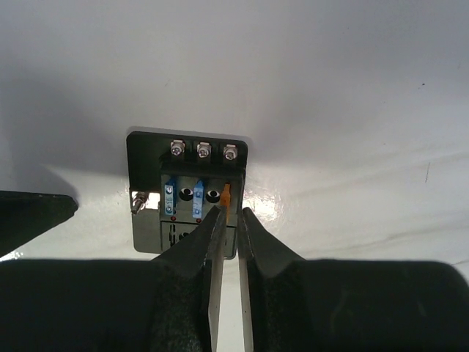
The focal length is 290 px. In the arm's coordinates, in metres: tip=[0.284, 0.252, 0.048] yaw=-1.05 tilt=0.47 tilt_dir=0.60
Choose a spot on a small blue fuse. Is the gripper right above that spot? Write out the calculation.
Small blue fuse: at (198, 202)
Where the gripper would land: (227, 201)
Error right in the picture ≈ -0.016 m
Error up in the picture ≈ 0.000 m
Picture right, in the arm's axes = (cos(yaw), sin(yaw)) = (cos(-1.05), sin(-1.05)) = (0.498, -0.867)
Picture up, in the arm's axes = (-sin(yaw), cos(yaw)) = (0.867, 0.498)
Move = error right · picture right + error up · picture up = -0.016 · (0.498, -0.867) + 0.000 · (0.867, 0.498) = (-0.008, 0.014) m
New position = tip + move = (0.284, 0.252) + (-0.008, 0.014) = (0.276, 0.266) m
Length of the move = √((-0.008)² + 0.014²) = 0.016 m
Lined up (within 0.02 m)? 0.016 < 0.02, so yes
